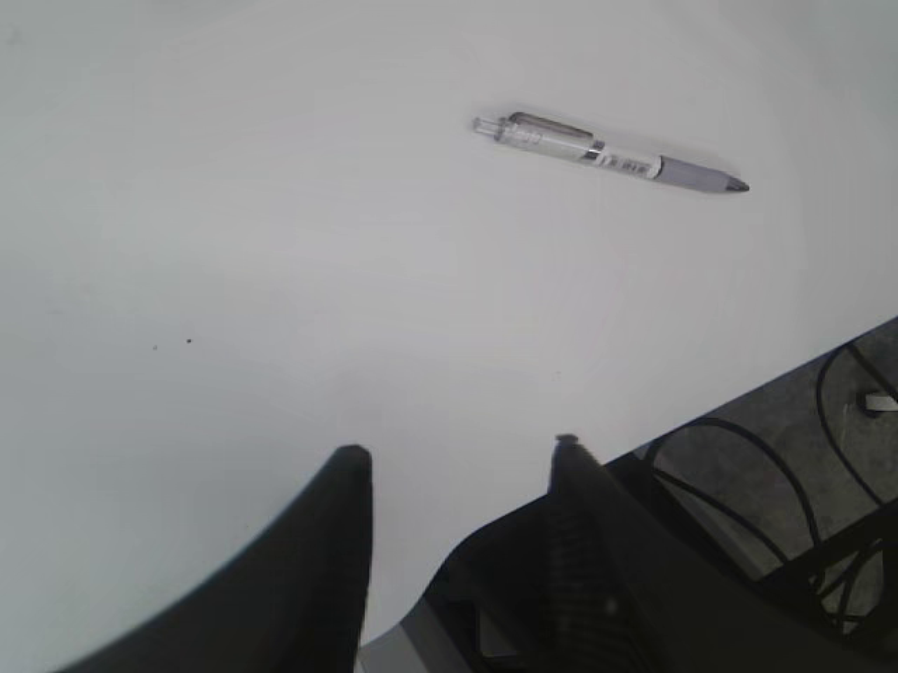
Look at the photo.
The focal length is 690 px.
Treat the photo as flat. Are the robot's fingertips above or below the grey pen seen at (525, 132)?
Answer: below
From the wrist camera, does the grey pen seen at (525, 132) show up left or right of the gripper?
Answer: right
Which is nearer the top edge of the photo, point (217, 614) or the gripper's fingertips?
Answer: the gripper's fingertips
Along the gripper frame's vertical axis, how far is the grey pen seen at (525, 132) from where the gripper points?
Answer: up 3.7 centimetres
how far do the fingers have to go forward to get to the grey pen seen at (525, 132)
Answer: 22.0 centimetres
